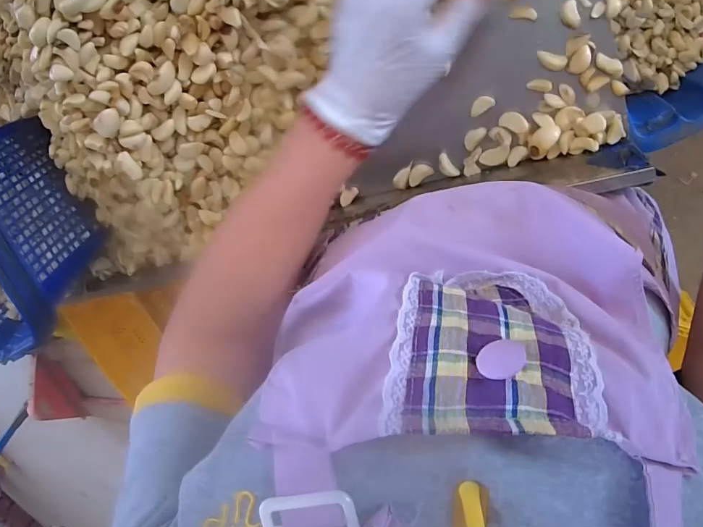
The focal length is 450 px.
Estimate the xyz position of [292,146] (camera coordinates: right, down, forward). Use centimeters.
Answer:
(-4.0, -7.6, 28.5)

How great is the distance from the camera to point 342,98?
0.266m

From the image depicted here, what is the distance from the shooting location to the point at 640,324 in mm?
215

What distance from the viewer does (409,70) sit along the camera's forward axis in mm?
252

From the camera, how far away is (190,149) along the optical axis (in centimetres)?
38.6

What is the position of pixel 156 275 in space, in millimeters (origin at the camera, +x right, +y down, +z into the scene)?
(-258, 21, 544)

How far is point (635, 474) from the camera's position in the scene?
0.144m

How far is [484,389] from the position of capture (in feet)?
0.525

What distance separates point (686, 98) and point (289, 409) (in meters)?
0.559

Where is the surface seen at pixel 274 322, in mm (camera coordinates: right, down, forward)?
(-56, 43, 317)

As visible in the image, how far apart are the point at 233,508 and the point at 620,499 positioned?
16.8cm

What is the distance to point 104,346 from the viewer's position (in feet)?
4.228

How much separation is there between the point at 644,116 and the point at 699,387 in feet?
0.973

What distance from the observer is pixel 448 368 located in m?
0.169

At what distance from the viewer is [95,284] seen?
22.22 inches
